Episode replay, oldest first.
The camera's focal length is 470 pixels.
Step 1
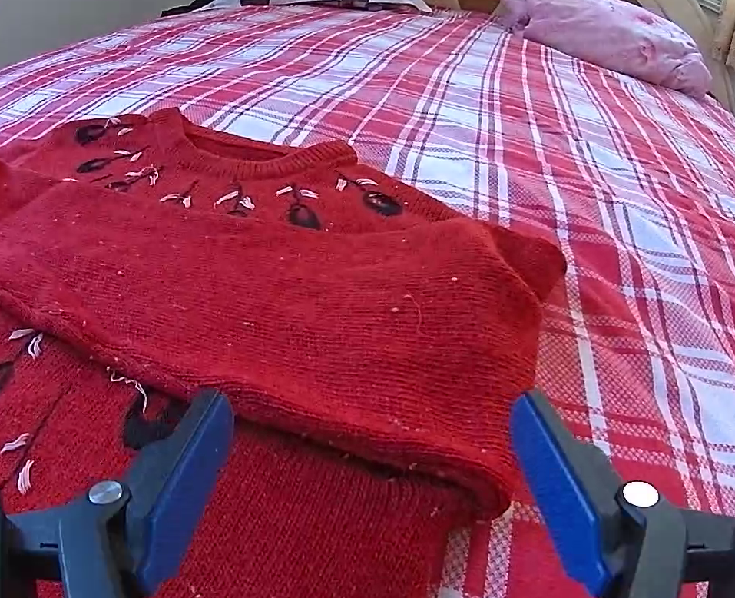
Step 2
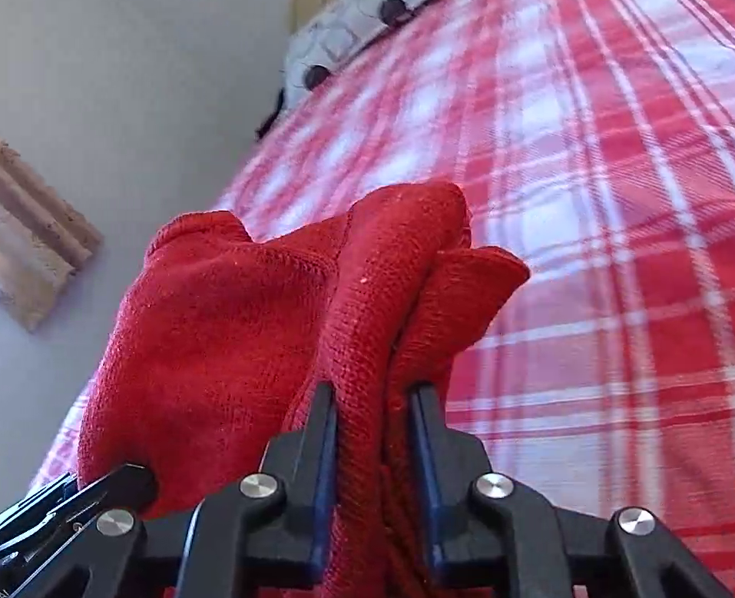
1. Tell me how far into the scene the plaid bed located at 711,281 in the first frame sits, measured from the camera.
26.6 centimeters
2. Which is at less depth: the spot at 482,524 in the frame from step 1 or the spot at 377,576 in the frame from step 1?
the spot at 377,576 in the frame from step 1
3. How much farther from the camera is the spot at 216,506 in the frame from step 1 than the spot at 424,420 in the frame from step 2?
3.0 centimeters
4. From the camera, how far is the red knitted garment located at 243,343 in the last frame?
15.5 centimeters
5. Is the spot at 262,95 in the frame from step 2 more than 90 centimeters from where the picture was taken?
yes
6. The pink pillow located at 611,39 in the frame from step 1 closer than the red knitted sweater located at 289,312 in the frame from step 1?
no
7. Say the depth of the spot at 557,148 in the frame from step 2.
32.0 centimeters
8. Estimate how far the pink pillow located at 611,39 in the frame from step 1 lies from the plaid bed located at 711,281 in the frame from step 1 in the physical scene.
95.0 centimeters
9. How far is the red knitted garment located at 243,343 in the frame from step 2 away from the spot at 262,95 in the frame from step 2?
205.5 centimeters
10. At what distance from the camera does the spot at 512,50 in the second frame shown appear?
50.7 centimeters
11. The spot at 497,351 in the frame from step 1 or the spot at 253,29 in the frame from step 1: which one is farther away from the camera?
the spot at 253,29 in the frame from step 1
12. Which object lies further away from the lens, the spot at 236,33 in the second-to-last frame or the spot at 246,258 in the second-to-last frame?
the spot at 236,33 in the second-to-last frame
